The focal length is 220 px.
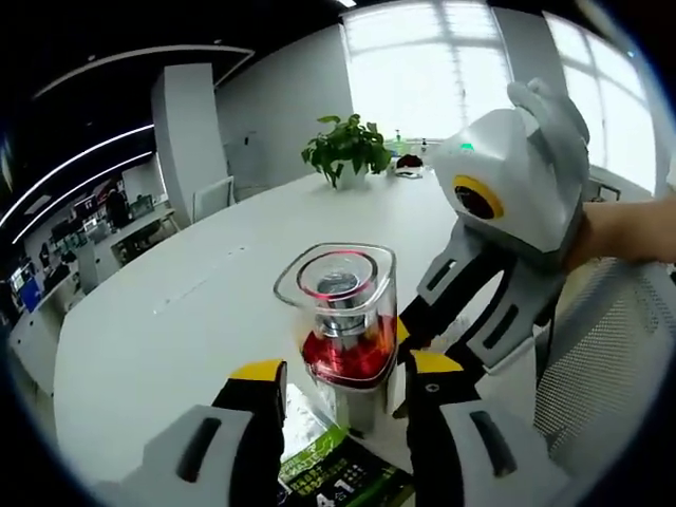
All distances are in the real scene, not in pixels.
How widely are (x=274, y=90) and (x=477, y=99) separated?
246.9 cm

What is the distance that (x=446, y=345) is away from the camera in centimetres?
20.3

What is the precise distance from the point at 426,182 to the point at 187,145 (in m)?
2.603

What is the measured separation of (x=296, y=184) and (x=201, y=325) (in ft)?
3.602

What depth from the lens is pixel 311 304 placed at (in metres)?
0.064

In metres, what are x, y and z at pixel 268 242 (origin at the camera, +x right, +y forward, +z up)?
(-0.183, 0.529, 0.024)

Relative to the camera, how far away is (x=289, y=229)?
588mm

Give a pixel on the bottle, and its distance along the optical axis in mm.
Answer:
(343, 340), 77 mm

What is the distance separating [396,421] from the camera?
147mm

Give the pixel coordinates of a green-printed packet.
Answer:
[336, 481]

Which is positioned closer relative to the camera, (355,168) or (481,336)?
(481,336)

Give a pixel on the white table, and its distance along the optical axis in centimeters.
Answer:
[180,317], 30.3 centimeters

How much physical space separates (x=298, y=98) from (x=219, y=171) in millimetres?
1366

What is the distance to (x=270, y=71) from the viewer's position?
216.8 centimetres

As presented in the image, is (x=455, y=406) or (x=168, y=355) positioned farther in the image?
(x=168, y=355)

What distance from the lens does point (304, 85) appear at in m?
2.126

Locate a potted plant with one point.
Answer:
(346,148)

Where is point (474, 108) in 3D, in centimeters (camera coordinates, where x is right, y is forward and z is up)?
(127.7, 155.0, 139.7)

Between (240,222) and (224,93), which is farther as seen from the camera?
(224,93)

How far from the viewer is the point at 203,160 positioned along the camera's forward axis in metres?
2.178

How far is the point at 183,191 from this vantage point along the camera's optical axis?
2.031m
